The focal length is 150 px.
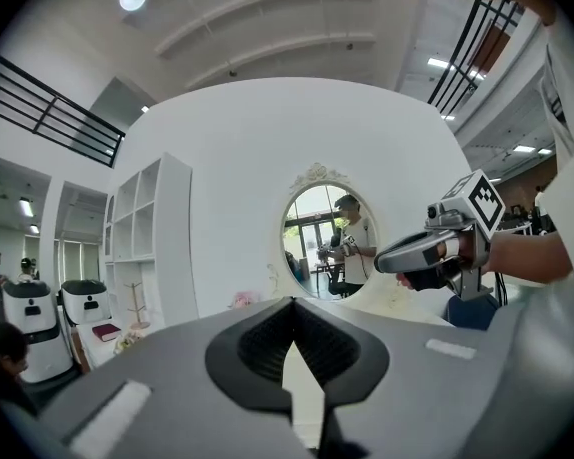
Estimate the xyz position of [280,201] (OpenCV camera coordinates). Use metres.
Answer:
(-0.032, -0.139, 0.737)

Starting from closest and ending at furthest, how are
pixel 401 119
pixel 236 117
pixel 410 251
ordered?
pixel 410 251 < pixel 401 119 < pixel 236 117

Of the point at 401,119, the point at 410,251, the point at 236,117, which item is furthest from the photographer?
the point at 236,117

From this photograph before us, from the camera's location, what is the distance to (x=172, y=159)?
77.2 cm

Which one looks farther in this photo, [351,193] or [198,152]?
[198,152]

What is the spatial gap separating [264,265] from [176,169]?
817mm

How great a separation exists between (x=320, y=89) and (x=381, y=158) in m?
0.66

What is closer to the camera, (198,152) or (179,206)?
(179,206)

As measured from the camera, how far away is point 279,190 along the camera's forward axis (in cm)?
74.7

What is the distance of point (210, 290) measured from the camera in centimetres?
78.3

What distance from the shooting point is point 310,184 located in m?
0.70

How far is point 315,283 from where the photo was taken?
2.198ft

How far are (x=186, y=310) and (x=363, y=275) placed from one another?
3.153 feet

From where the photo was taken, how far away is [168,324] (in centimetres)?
57.8

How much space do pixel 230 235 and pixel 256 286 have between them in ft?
0.99

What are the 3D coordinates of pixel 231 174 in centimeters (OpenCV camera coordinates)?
(-33.0, -32.6, 83.9)

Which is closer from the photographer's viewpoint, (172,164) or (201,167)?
(172,164)

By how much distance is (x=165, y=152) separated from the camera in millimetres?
718

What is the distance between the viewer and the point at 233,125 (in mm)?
903

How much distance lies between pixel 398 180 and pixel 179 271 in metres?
1.25

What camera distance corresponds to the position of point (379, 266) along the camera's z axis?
171 mm

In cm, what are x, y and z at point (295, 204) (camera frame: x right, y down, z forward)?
(4.2, -12.4, 73.8)

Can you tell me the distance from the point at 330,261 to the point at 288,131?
0.75m
